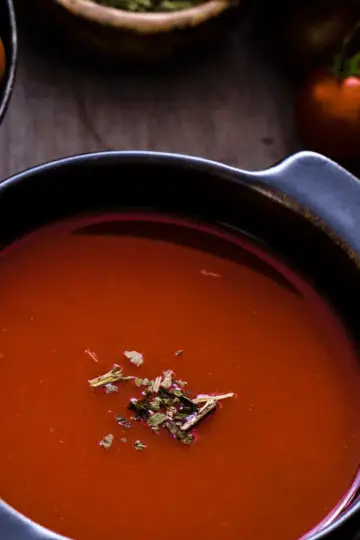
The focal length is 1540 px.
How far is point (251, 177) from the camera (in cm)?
54.1
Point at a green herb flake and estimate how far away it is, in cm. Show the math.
Position in the image: (108, 377)
Opposite edges: (90, 385), (122, 371)
Size in pixels = √((122 - 90)² + (385 - 371)²) = 35 px
True size ≈ 1.1 cm
Depth = focal length · true size / size in pixels = 1540 · 1.1 / 35 = 48.4 cm
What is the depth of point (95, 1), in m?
0.66
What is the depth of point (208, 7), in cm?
64.9
